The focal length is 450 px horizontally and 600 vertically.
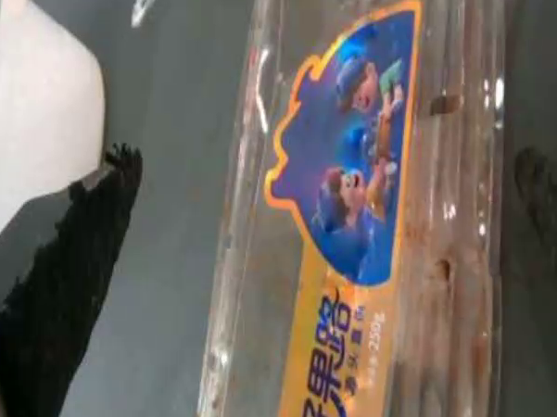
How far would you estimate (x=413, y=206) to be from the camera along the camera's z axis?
12.4 cm

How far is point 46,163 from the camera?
30.2cm

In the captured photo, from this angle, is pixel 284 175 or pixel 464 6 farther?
pixel 284 175

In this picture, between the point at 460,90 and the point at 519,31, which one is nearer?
the point at 460,90

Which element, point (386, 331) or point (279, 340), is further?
point (279, 340)

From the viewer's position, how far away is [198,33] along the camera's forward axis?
28.2 centimetres

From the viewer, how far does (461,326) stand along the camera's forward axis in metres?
0.112

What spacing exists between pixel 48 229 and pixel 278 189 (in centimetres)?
8.5

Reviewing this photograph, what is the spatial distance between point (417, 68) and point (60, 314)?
105 mm

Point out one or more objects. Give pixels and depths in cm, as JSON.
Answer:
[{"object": "tray", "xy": [365, 155], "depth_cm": 13.8}]

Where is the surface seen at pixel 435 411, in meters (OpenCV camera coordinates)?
(0.038, 0.037, 0.112)

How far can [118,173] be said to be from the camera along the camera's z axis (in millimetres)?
111

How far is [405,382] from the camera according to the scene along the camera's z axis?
0.117m

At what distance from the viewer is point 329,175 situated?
14.6cm

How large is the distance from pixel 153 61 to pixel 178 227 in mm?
107

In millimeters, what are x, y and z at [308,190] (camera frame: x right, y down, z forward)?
(10, -5, 150)

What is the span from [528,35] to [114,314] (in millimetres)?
254

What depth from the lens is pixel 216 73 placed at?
262mm
